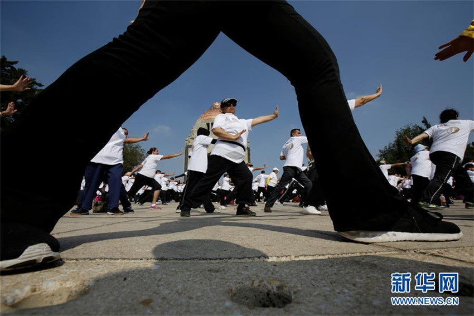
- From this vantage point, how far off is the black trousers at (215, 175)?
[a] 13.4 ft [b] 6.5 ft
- [a]
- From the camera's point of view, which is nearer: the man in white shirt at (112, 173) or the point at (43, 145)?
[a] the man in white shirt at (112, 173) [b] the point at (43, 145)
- [b]
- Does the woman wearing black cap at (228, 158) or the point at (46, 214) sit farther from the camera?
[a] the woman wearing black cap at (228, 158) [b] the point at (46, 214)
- [a]
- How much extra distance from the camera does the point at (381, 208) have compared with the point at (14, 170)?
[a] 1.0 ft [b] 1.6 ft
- [a]
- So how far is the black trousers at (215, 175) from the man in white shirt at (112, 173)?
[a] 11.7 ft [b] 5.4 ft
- [b]
